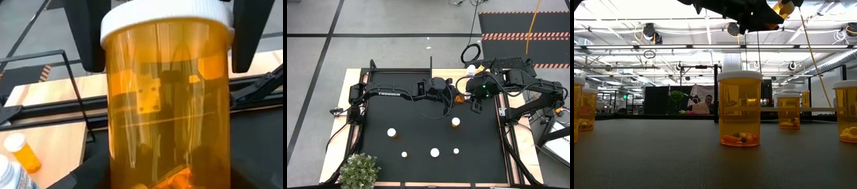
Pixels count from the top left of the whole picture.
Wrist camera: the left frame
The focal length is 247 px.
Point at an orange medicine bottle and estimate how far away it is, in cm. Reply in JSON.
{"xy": [168, 128], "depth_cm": 6.7}
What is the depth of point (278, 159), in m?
0.368
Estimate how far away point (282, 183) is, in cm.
6.9
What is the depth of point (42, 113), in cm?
50.1
